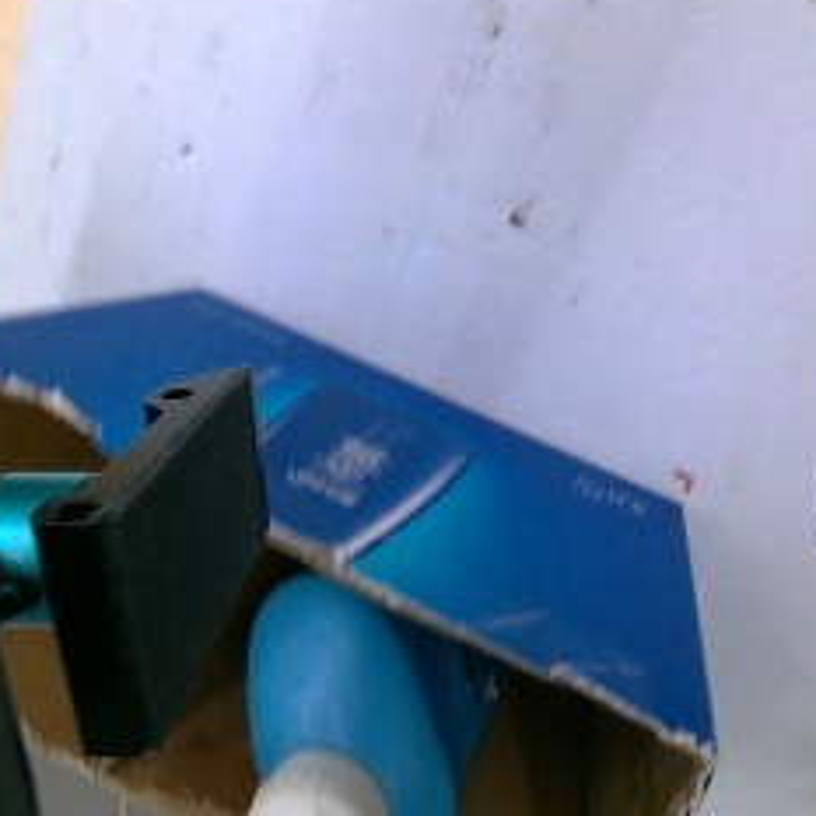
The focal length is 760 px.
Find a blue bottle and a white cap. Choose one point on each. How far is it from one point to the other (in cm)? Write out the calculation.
Blue bottle: pixel (369, 691), depth ≈ 19.7 cm
White cap: pixel (316, 775), depth ≈ 18.2 cm
Gap across the image ≈ 1.8 cm
Depth gap = 19.7 − 18.2 = 1.5 cm
Straight-line distance = √(gap across the image² + depth gap²) = √(1.8² + 1.5²) = 2.3 cm
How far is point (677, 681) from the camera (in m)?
0.202
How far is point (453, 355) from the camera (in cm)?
34.2
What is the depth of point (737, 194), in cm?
30.6
